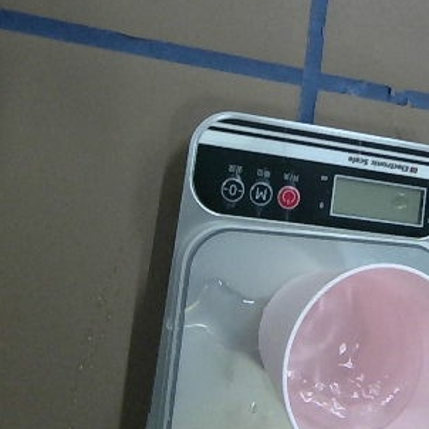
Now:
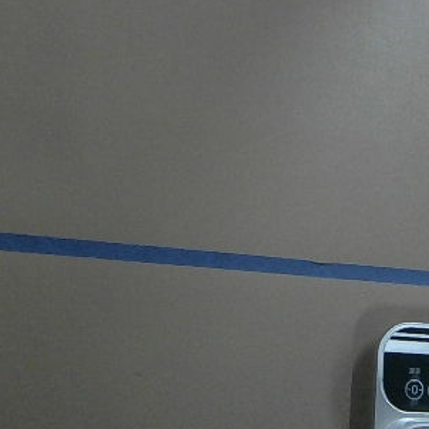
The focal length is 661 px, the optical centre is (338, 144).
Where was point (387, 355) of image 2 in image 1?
[201, 148]
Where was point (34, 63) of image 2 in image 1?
out of view
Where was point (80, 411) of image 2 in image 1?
out of view
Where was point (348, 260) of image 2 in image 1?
[170, 38]
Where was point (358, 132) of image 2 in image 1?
out of view
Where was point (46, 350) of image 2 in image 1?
out of view
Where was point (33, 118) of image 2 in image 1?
out of view
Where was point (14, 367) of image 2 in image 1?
out of view
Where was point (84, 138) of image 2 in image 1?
out of view
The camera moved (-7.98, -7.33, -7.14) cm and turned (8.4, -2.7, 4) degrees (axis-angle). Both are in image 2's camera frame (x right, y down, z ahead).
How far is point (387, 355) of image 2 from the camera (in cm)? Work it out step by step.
In image 1: (201, 148)
Lens distortion: small
Without the rotation = (201, 148) rotated by (-8.4, 2.7, -4) degrees = (236, 254)
Shift in x = 236 - 387 = -151 px
Pixels from centre = 236 - 338 = -102 px
Depth = (focal length * move right - pixels from centre * move ahead) / shift = (661 * (-7.98) - (-102) * (-7.14)) / (-151) = (-5274.78 - 728.28) / (-151) = -6003.06 / (-151) = 39.8 cm
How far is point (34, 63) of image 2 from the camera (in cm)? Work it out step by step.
In image 1: out of view, so can't triangulate
Depth by eye: about 40.2 cm
